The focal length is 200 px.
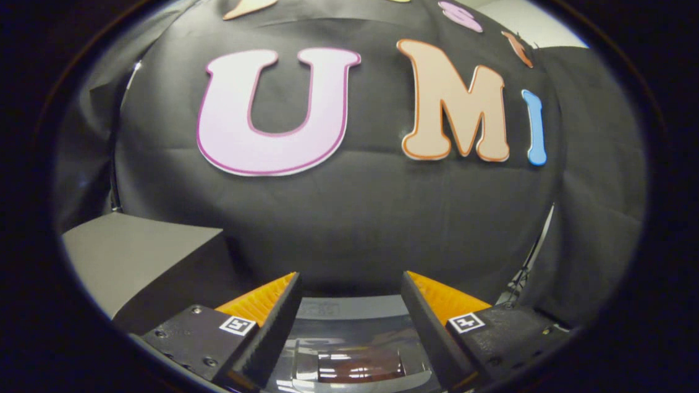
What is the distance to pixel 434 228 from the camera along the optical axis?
0.368m

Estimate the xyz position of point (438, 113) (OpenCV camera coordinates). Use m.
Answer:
(0.167, -0.180, 0.327)

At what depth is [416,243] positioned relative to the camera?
367mm

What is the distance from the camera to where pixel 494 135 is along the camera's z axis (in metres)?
0.358

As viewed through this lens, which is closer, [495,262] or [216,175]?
[216,175]

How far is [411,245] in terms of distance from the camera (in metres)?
0.367

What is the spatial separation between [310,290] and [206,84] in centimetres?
49.6

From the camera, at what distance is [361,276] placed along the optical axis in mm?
367

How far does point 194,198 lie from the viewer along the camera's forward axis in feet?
0.907

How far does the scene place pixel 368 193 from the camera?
0.335m

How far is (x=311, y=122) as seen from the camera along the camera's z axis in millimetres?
298

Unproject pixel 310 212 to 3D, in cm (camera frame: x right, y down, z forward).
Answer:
(-6.3, 3.0, 32.4)

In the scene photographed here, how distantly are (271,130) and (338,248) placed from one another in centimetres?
25.3

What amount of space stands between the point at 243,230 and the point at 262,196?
3.10 inches

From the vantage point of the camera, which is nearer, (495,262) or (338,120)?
(338,120)

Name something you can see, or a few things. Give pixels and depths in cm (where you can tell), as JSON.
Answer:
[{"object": "grey box", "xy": [136, 255]}, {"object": "clear lid panel", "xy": [358, 366]}, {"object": "booth wall", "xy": [351, 223], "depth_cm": 34.0}]

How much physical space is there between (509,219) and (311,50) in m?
0.630
